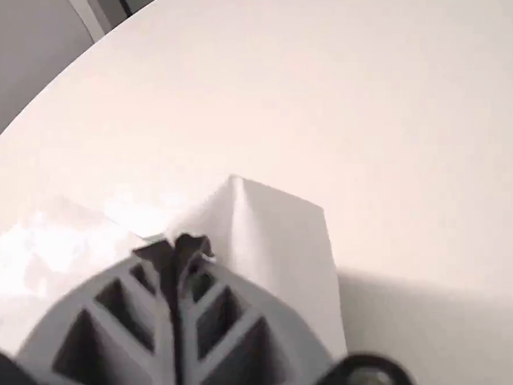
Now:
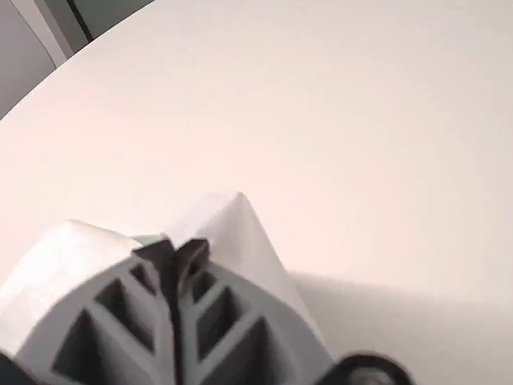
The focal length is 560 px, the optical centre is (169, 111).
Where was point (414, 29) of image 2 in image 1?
[485, 3]
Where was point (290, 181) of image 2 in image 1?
[352, 163]
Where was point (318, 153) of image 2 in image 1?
[382, 133]
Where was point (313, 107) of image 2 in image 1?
[375, 84]
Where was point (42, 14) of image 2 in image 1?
out of view
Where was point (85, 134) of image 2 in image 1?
[124, 109]
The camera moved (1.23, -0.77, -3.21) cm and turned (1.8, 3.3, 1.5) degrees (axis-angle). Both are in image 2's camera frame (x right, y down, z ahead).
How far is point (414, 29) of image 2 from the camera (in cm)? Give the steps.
Match in image 1: (485, 3)
Lens distortion: too large to triangulate
Estimated depth ≈ 48.6 cm
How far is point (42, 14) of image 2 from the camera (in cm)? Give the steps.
Match in image 1: out of view, so can't triangulate
Estimated depth ≈ 142.2 cm
